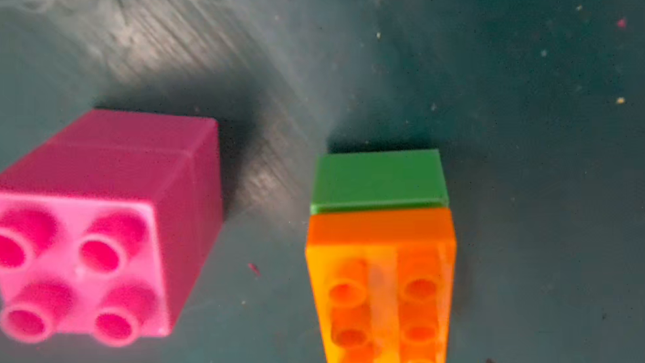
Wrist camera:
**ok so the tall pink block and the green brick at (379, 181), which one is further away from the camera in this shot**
the green brick

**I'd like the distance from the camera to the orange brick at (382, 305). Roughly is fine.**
approx. 4 inches

